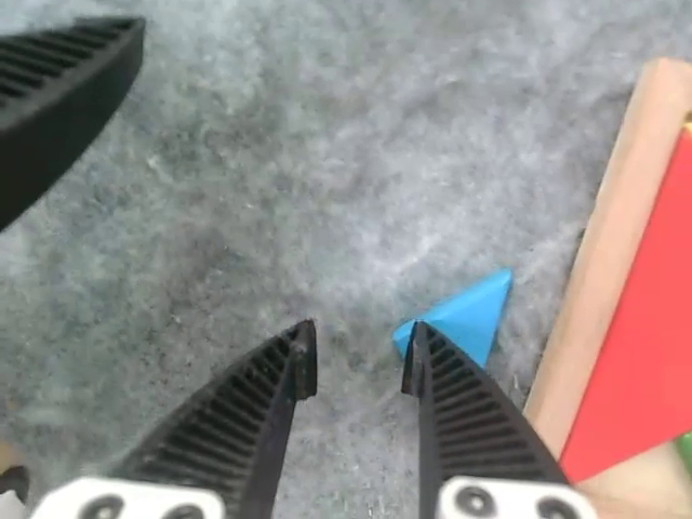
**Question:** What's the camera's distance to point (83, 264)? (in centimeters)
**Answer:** 14.5 cm.

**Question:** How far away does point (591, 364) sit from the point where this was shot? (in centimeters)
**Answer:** 13.2 cm.

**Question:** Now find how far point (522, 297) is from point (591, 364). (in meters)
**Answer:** 0.025 m.

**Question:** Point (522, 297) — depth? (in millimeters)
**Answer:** 136 mm.

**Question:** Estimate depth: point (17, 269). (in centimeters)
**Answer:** 14.7 cm.

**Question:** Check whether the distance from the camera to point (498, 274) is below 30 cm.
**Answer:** Yep.

